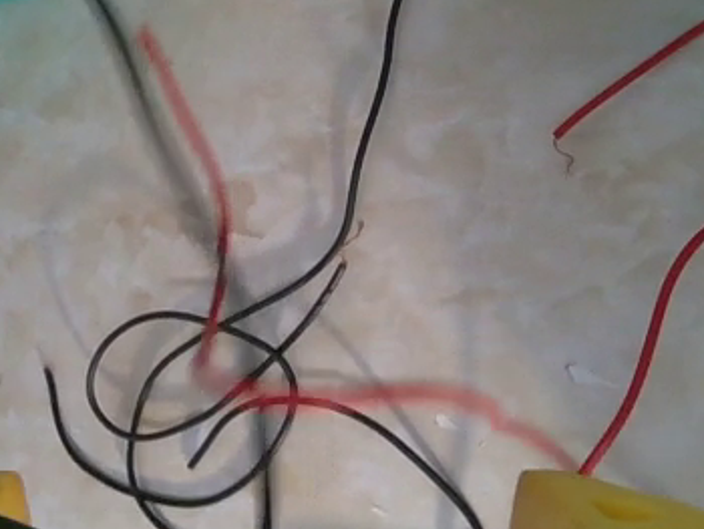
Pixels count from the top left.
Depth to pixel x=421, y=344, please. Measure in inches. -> 12.0 inches
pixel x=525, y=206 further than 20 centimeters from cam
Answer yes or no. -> yes
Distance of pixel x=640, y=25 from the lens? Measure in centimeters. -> 27.7 centimeters
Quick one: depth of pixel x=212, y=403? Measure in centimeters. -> 34.0 centimeters
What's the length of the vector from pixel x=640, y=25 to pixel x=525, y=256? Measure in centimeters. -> 8.8 centimeters
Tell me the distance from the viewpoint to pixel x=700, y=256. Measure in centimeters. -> 26.9 centimeters
